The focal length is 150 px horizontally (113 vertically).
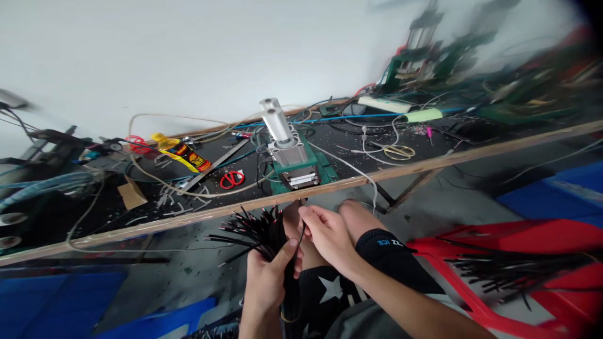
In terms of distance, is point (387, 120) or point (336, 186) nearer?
point (336, 186)

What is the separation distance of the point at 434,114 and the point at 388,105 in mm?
164

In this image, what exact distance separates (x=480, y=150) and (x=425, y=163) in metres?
0.16

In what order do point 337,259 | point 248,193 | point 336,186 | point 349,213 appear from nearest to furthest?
point 337,259, point 336,186, point 248,193, point 349,213

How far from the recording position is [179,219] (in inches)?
14.70

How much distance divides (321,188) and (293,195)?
0.07 m

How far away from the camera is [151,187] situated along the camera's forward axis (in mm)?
518

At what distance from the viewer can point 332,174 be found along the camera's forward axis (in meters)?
0.40

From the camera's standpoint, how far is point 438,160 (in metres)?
0.38

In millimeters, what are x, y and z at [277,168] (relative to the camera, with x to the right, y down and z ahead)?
(-40, 1, 278)

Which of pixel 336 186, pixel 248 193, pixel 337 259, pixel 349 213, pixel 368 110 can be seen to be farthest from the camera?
pixel 368 110

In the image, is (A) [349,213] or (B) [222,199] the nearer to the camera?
(B) [222,199]

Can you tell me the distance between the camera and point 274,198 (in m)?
0.38

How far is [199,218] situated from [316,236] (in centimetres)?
31.9

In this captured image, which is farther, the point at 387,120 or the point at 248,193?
the point at 387,120

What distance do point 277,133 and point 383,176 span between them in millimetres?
324

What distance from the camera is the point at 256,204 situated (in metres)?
0.37

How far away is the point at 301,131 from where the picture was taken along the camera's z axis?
34.9 cm

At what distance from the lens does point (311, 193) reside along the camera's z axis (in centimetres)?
38.0

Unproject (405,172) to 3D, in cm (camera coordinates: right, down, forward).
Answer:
(28.2, 1.3, 38.9)

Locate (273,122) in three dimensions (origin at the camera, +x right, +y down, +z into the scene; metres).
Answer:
(-0.034, -0.082, 0.200)

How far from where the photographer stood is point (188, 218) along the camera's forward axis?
371 mm

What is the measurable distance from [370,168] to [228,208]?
1.358 ft
